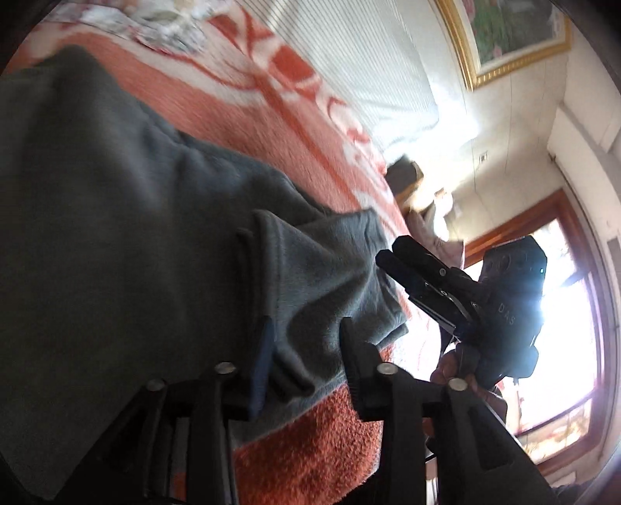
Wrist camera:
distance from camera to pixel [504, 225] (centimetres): 157
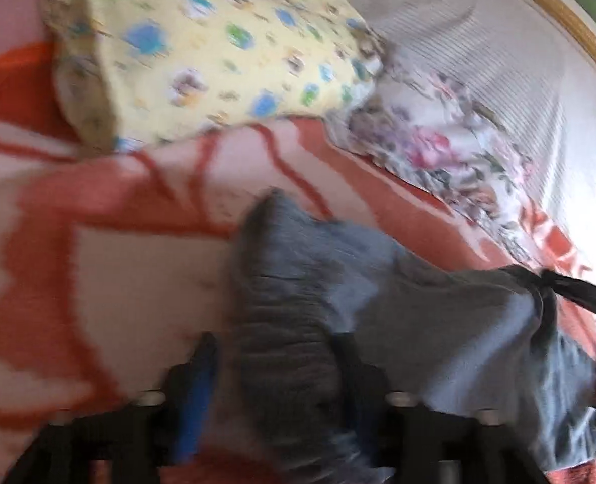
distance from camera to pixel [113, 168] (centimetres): 19
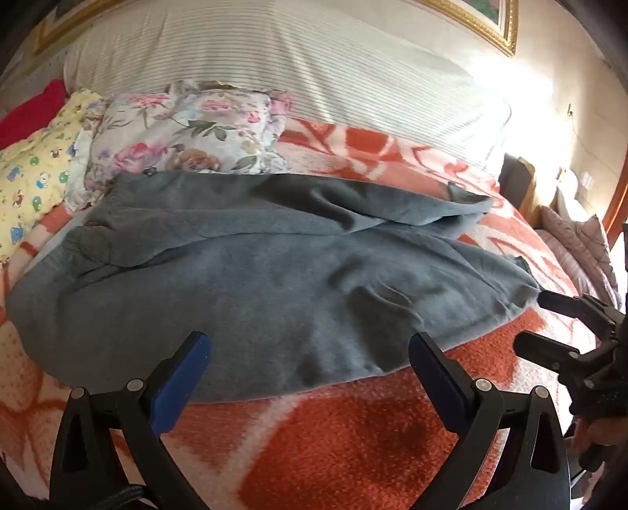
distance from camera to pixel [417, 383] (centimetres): 20
